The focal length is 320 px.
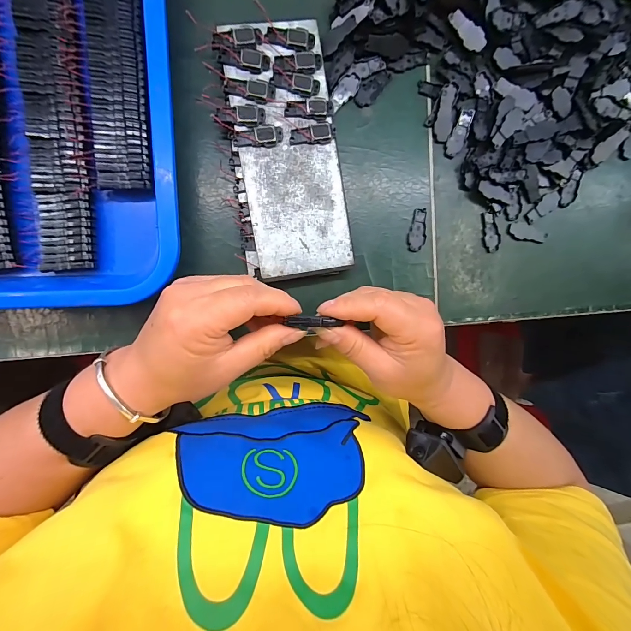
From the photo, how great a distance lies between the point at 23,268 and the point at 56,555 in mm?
203

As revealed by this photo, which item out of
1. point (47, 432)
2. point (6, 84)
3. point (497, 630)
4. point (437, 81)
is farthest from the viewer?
point (437, 81)

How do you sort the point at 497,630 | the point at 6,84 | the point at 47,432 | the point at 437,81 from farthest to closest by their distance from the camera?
the point at 437,81, the point at 6,84, the point at 47,432, the point at 497,630

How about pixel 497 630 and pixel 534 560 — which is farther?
pixel 534 560

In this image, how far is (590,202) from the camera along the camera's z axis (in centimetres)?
32.6

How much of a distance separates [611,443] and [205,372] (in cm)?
72.7

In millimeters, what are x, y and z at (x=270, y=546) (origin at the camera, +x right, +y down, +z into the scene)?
(-27, 138, 190)

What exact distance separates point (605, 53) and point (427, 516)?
427mm

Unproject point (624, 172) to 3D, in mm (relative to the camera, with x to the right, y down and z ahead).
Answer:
(311, -144, 333)

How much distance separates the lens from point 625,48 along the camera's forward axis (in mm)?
310

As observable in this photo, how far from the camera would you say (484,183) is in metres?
0.30

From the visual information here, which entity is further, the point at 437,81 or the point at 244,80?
the point at 437,81

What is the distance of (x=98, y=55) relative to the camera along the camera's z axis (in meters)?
0.24

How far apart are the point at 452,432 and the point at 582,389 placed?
502 mm

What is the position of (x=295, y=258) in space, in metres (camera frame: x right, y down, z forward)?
(-0.017, -0.047, 0.273)

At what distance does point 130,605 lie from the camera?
15.1cm

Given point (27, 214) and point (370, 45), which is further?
point (370, 45)

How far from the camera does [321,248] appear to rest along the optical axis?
0.902 feet

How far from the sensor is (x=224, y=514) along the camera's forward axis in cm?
19.3

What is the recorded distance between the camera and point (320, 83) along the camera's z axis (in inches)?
10.50

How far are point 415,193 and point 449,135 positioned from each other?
59mm

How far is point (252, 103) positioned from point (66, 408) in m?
0.26

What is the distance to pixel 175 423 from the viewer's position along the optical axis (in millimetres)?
260
